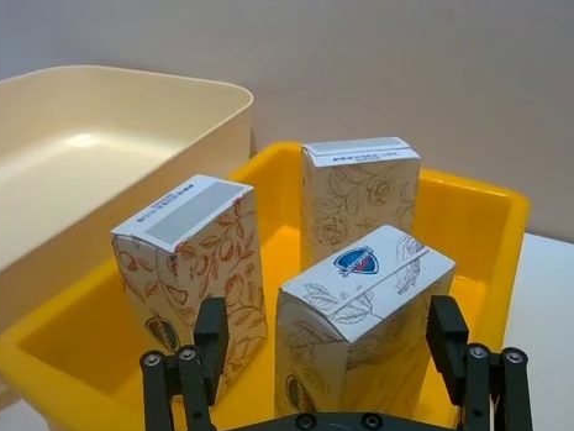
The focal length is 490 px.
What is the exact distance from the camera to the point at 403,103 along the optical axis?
0.392 metres

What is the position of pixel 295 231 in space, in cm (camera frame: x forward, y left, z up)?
(37.8, -0.7, -1.3)

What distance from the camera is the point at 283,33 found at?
0.413 m

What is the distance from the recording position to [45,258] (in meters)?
0.238

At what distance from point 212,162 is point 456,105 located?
19.3cm

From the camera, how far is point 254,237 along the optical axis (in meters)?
0.241

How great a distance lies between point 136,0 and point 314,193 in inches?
12.82

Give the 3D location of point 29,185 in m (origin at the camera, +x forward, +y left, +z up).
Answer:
(0.454, 0.239, 0.027)

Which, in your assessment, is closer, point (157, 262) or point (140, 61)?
point (157, 262)

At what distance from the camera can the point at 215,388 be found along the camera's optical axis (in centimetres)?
14.6

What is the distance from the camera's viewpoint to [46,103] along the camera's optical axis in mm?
503

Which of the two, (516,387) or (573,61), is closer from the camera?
(516,387)

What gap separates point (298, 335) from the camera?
16.9 centimetres

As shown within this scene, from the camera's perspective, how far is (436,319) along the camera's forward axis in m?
0.160

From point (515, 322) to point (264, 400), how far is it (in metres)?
0.168

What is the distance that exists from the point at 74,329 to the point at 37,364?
34 millimetres

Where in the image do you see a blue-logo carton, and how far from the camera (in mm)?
[362, 313], 158 mm

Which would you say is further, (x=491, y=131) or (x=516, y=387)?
(x=491, y=131)
